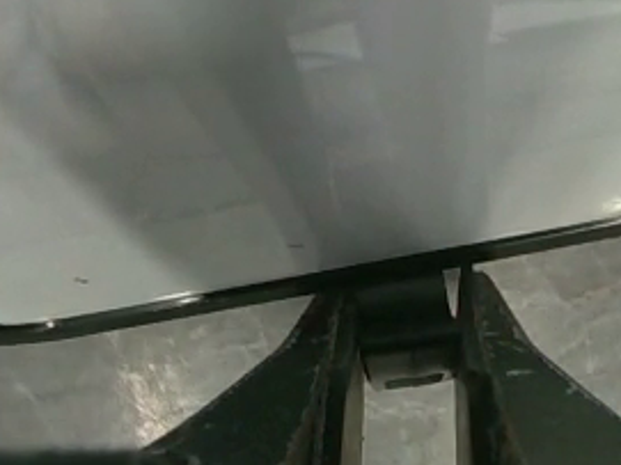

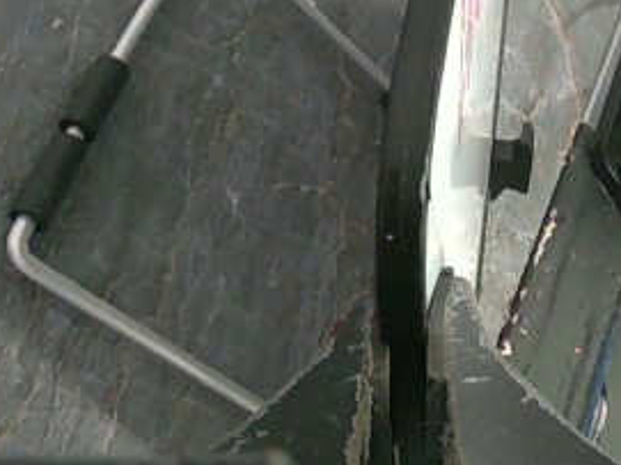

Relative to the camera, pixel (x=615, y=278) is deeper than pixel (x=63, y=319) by 21 centimeters.
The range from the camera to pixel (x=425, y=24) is 11 centimeters.
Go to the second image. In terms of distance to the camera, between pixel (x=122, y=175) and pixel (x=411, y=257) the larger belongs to pixel (x=122, y=175).
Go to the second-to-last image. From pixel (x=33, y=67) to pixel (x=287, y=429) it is 6 centimeters.
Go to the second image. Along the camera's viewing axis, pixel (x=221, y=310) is 27 centimeters out.
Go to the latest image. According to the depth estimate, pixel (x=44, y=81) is 26 centimeters from the camera.
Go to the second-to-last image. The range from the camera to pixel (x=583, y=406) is 9 centimeters.
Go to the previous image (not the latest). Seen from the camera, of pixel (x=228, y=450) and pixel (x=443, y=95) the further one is pixel (x=443, y=95).
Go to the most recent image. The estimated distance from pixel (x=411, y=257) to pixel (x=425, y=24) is 3 centimeters.
